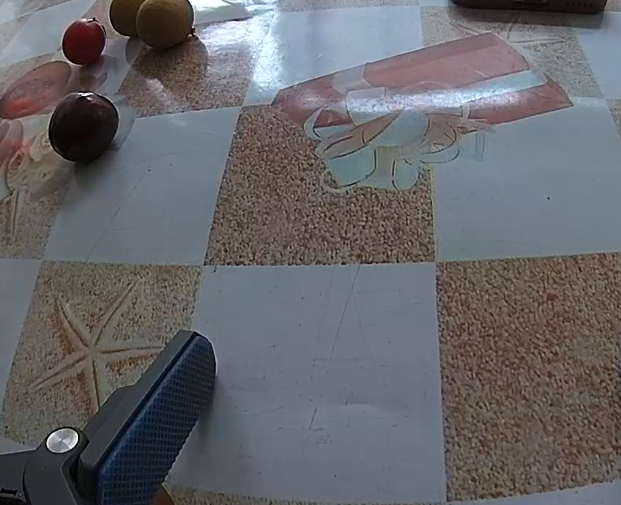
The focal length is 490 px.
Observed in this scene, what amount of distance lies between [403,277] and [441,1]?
134 millimetres

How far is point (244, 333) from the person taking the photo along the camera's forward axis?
0.124 meters

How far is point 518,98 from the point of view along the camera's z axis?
14.7cm

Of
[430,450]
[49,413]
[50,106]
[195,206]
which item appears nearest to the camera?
[430,450]

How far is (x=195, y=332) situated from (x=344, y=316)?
0.122 feet

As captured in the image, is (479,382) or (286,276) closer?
(479,382)

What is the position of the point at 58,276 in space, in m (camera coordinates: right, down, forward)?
(-0.084, 0.010, 0.146)

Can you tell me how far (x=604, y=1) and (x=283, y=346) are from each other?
191 millimetres

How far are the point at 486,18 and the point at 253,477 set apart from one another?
0.606 feet

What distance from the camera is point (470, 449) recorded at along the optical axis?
98 mm

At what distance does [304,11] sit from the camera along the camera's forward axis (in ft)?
0.642

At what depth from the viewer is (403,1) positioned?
18.9 centimetres

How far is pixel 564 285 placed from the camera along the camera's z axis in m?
0.112

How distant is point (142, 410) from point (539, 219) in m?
0.110

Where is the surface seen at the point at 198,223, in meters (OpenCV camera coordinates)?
(-0.034, -0.008, 0.145)

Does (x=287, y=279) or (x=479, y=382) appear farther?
(x=287, y=279)

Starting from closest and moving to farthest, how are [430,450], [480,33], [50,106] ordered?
1. [430,450]
2. [480,33]
3. [50,106]

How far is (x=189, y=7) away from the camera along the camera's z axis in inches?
7.48

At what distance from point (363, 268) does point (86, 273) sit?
0.288 ft

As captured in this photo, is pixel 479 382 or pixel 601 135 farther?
pixel 601 135

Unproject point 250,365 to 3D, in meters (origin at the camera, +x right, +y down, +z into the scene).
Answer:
(-0.016, 0.028, 0.120)

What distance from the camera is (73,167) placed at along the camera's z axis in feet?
0.561

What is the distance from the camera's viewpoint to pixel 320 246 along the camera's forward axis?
0.436 ft
